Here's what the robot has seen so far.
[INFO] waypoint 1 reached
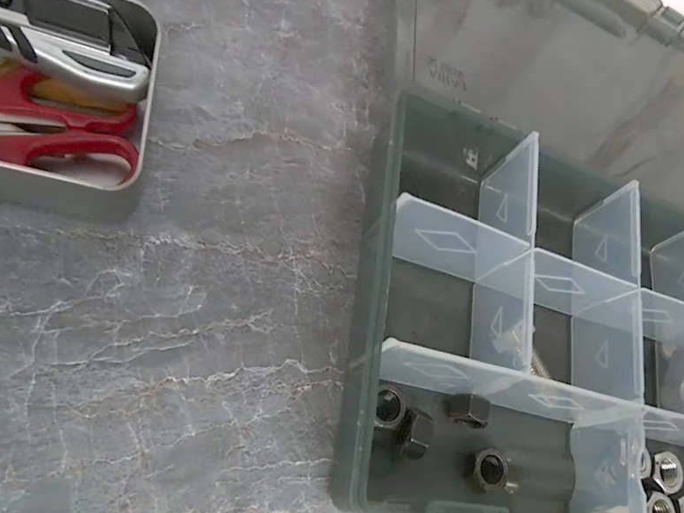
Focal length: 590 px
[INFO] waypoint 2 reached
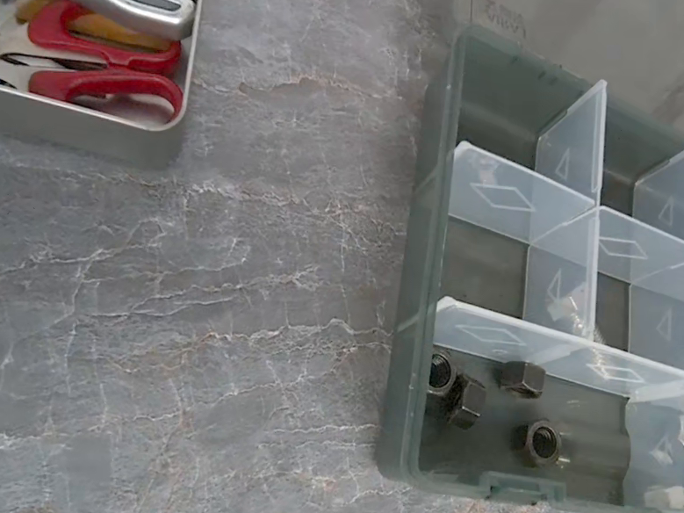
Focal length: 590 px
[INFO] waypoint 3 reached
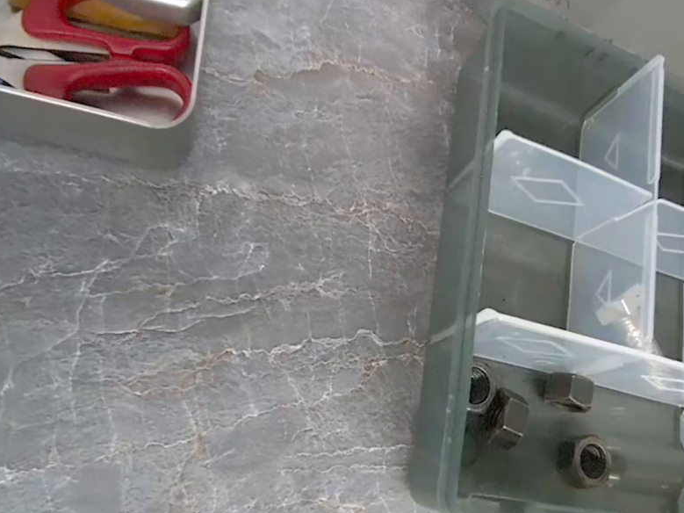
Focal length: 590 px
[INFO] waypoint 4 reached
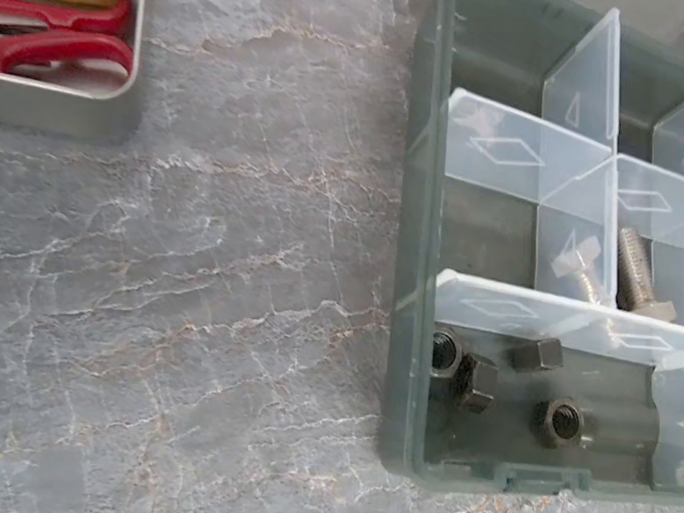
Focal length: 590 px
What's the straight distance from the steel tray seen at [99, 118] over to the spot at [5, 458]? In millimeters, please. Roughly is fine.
109 millimetres
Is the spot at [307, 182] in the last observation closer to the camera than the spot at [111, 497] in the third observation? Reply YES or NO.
NO
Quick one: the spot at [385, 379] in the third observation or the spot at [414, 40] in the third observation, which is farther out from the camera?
The spot at [414, 40] in the third observation
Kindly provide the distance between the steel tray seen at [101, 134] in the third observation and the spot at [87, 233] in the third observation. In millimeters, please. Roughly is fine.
32 millimetres
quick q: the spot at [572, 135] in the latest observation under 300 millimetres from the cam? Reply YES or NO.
YES
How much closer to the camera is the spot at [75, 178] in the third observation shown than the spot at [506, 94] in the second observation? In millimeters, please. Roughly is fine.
82 millimetres
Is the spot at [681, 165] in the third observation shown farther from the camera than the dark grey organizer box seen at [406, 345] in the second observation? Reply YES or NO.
YES
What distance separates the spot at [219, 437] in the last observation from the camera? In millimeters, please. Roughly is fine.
214 millimetres
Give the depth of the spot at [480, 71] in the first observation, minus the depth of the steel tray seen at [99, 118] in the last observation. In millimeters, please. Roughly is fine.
165 millimetres
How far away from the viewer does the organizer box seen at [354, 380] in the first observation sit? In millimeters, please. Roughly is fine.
261 millimetres
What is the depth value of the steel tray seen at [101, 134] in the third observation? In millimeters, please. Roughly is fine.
217 millimetres
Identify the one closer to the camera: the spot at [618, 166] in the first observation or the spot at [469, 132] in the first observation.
The spot at [469, 132] in the first observation
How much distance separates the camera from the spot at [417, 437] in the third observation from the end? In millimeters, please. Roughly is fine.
210 millimetres
